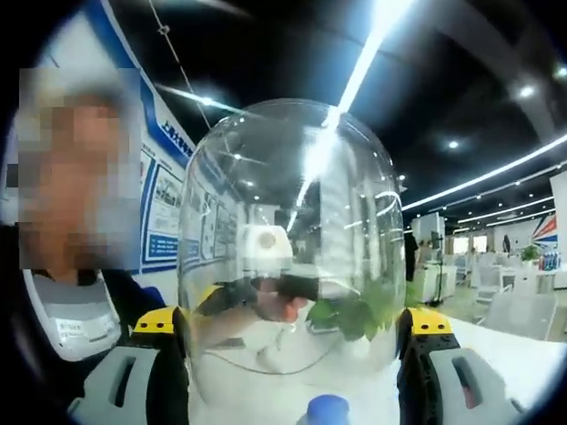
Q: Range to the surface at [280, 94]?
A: The surface at [280, 94] lies at roughly 210.1 centimeters from the camera.
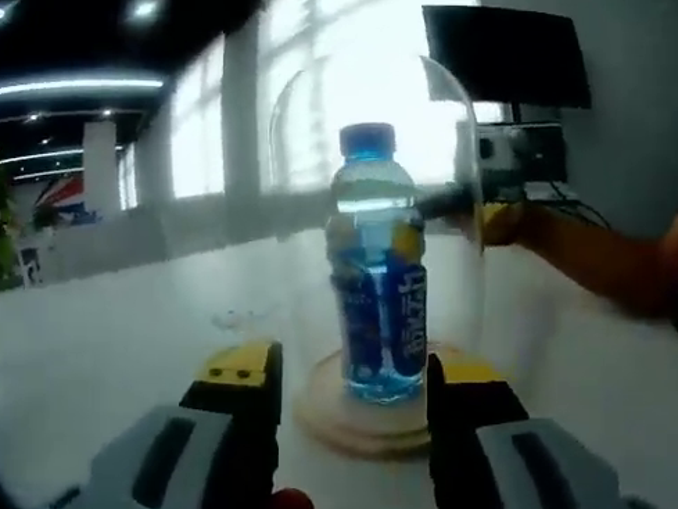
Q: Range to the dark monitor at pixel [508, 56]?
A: The dark monitor at pixel [508, 56] lies at roughly 70.5 centimeters from the camera.
